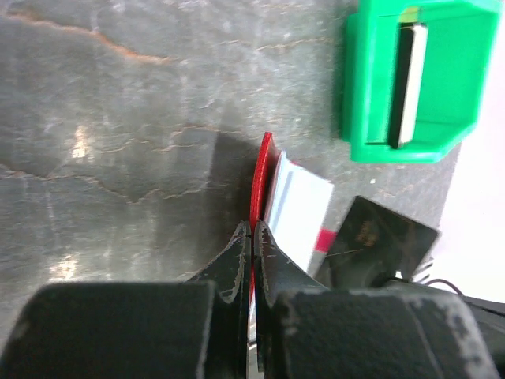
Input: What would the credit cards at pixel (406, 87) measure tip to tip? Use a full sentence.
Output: The true length of the credit cards at pixel (406, 87), not its pixel size, is 87 mm.
